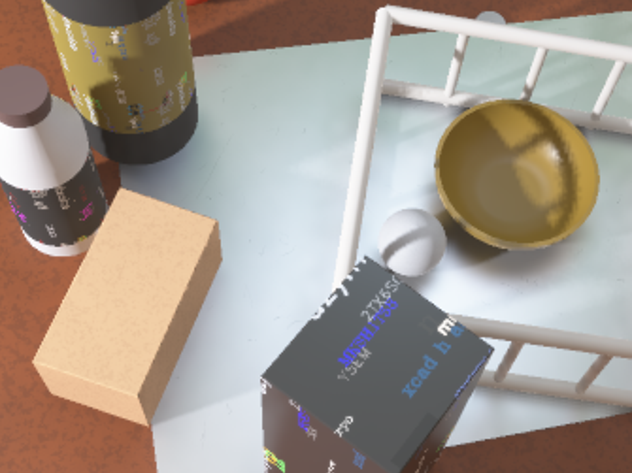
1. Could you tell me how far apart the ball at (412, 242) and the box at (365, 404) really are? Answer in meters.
Best guess: 0.221 m.
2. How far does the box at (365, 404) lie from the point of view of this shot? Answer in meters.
The box at (365, 404) sits about 0.481 m away.
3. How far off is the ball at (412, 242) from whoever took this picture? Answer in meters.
0.688 m.
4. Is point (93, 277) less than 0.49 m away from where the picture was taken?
no
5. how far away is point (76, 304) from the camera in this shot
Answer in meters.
0.646 m from the camera.
